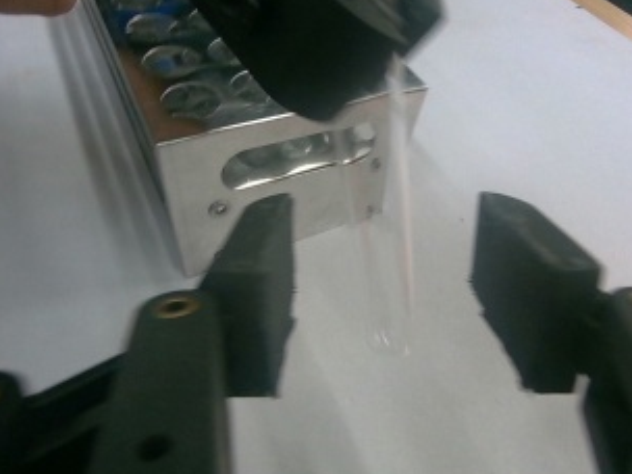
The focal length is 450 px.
Distance of the spot at <44, 165> from the lens? I need it in cm.
22.7 cm
Measured from the camera, is the spot at <238, 312> farther than the spot at <491, 61>? Reply YES or NO.
NO
From where this photo was taken, how far away is the spot at <452, 360>? I need it in cm.
18.0 cm
is the spot at <470, 173> closer than 11 cm to the camera
Reply YES or NO.
NO
which one is more distant the spot at <277, 117> or the spot at <608, 223>
The spot at <608, 223>
For the log: distance between the spot at <44, 165> and the spot at <608, 223>? I need it in cm.
29.3 cm
The spot at <470, 173> is how far from the spot at <277, 117>? I need it in cm.
14.2 cm
